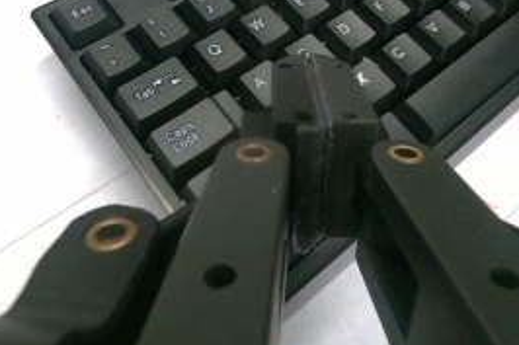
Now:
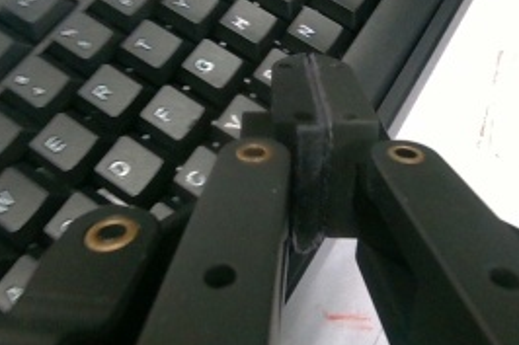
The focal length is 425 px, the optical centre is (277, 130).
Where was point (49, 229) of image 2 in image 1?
[288, 51]
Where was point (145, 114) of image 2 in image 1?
[367, 2]
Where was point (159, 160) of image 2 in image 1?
[373, 33]
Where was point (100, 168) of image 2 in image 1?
[330, 25]
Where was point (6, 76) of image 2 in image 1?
out of view
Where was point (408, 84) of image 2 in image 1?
out of view
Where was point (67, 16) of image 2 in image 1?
out of view
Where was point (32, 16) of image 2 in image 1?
out of view
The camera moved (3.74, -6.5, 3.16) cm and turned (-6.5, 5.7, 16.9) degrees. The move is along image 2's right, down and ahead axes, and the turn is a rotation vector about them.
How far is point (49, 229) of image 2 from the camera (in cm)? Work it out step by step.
Match in image 1: (288, 51)
Lens distortion: small
Without the rotation = (288, 51) rotated by (6.5, -5.7, -16.9) degrees = (214, 6)
Parallax in y = 6 - 229 = -223 px
Pixels from centre = 6 - 130 = -124 px
Depth = (focal length × move down - pixels from centre × move ahead) / parallax = (425 × (-6.5) - (-124) × 3.16) / (-223) = (-2762.5 - (-391.84)) / (-223) = -2370.66 / (-223) = 10.6 cm
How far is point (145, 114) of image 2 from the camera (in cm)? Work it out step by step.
Match in image 1: (367, 2)
Lens distortion: small
Without the rotation = (367, 2) rotated by (6.5, -5.7, -16.9) degrees = (278, -66)
Parallax in y = -66 - 114 = -180 px
Pixels from centre = -66 - 130 = -196 px
Depth = (focal length × move down - pixels from centre × move ahead) / parallax = (425 × (-6.5) - (-196) × 3.16) / (-180) = (-2762.5 - (-619.36)) / (-180) = -2143.14 / (-180) = 11.9 cm
